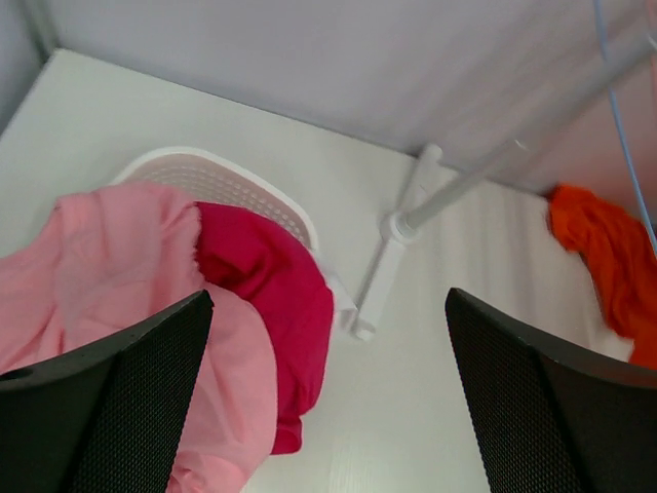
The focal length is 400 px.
what is distance of the white basket @ (221, 175) to the camera
Answer in metres.
Approx. 0.493 metres
closest to cam between point (390, 125) and point (306, 34)?
Point (306, 34)
Taking point (583, 465) as the reference, how far behind it is point (337, 197) in depth? Answer in metres.
Approx. 0.549 metres
Depth check: is point (327, 295) in front of point (565, 62) from the camera's point of view?
Yes
